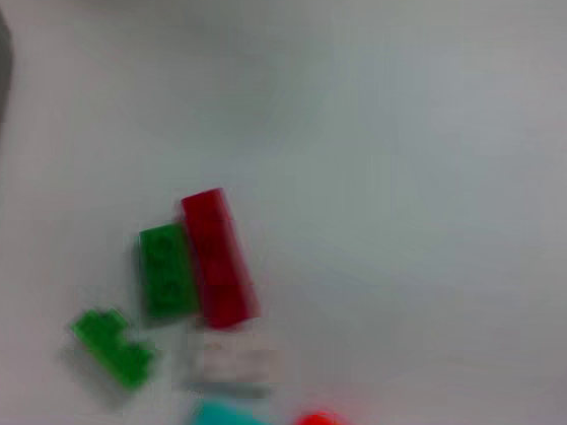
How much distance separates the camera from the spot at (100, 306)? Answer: Around 8.5 inches.
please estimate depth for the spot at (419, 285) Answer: Around 8.8 inches.
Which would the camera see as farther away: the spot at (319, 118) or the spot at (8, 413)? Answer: The spot at (319, 118).
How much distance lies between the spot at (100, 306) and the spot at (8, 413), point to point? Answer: Around 1.8 inches.
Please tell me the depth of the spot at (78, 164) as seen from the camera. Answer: Around 9.0 inches.
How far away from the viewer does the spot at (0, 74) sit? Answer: Around 8.5 inches.
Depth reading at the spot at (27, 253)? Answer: Around 8.6 inches.
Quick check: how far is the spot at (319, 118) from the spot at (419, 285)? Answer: Around 2.9 inches.
